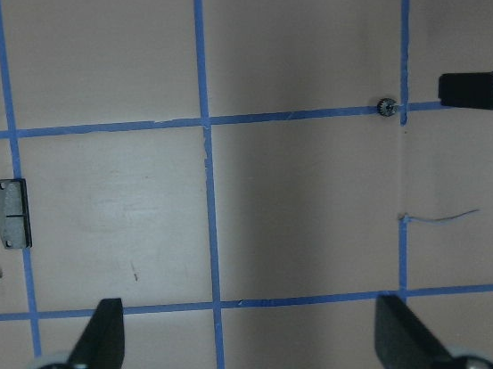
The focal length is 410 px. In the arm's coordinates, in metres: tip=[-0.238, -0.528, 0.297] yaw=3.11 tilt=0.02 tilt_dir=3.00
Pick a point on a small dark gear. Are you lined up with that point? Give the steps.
Small dark gear: pixel (387, 106)
Going straight down, the gripper lands at: (221, 179)
Error right in the image ≈ 0.182 m
Error up in the image ≈ 0.080 m
Image right, in the arm's axes = (cos(yaw), sin(yaw)) = (cos(3.11), sin(3.11)) = (-1.000, 0.032)
Image up, in the arm's axes = (-sin(yaw), cos(yaw)) = (-0.032, -1.000)
Move = error right × image right + error up × image up = 0.182 × (-1.000, 0.032) + 0.080 × (-0.032, -1.000) = (-0.185, -0.074) m
Goal = tip + move = (-0.238, -0.528) + (-0.185, -0.074) = (-0.423, -0.602) m
Length of the move = √((-0.185)² + (-0.074)²) = 0.199 m
Lined up (within 0.02 m)? 0.199 ≥ 0.02, so no
